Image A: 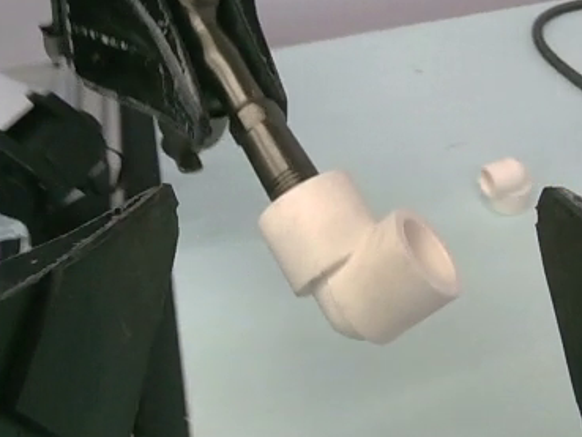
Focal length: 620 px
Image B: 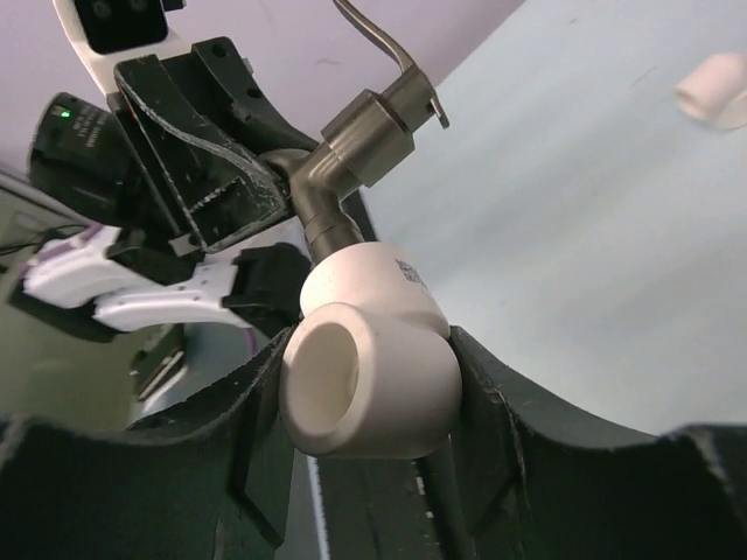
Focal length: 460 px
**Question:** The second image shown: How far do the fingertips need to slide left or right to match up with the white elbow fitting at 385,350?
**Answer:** Right: 0.3 cm

